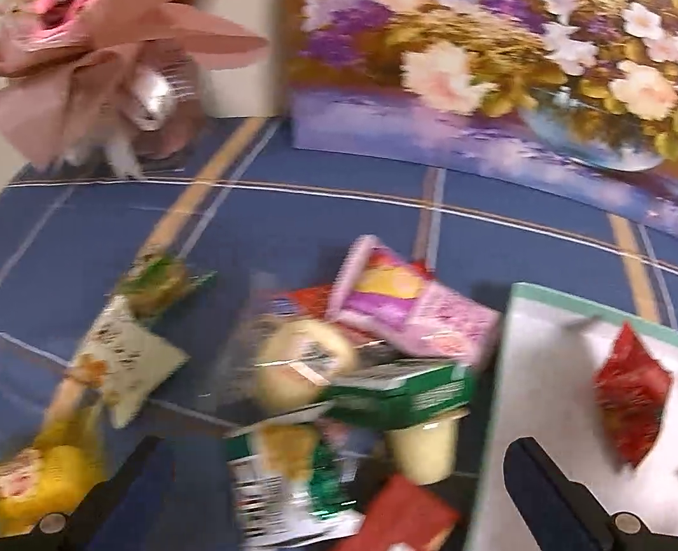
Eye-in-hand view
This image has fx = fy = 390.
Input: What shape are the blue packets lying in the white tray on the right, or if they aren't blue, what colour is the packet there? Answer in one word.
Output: Red
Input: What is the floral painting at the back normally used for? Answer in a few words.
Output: Decorating a room
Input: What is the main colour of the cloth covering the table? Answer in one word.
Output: Blue
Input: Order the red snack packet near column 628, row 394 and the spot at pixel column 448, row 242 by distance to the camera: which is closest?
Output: The red snack packet near column 628, row 394.
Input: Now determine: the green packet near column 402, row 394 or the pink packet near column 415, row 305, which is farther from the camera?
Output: The pink packet.
